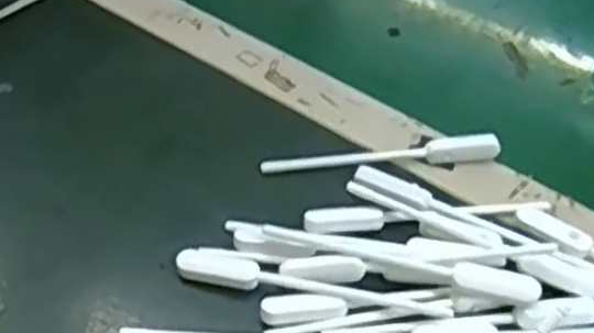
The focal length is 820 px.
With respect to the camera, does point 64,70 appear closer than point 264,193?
No

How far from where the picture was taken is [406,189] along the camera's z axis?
47.2 cm

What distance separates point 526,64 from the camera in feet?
1.91

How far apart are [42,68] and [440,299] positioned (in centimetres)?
29.9

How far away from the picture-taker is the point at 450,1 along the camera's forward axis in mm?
635

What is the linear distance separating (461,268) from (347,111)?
15.1cm

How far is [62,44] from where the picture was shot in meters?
0.56

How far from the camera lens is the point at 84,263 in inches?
17.13

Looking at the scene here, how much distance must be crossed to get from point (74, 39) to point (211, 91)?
11.1cm

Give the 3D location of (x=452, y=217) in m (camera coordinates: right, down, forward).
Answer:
(0.087, 0.029, 0.466)

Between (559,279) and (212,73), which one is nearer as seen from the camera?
(559,279)

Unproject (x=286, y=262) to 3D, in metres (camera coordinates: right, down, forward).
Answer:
(-0.006, 0.051, 0.435)

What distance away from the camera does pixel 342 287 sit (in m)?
0.43

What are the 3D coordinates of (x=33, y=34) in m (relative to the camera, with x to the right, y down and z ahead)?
(-0.183, -0.092, 0.564)

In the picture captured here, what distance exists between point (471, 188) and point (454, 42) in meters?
0.14

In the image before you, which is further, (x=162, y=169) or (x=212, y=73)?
(x=212, y=73)

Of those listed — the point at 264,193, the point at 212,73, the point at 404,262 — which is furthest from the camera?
the point at 212,73

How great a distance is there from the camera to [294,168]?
48.6 cm

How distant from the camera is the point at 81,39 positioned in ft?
1.85

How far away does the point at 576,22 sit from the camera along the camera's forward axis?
665 millimetres

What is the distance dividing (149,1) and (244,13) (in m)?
0.11

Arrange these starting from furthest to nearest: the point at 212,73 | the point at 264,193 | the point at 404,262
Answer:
the point at 212,73
the point at 264,193
the point at 404,262

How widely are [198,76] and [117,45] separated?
6.7cm
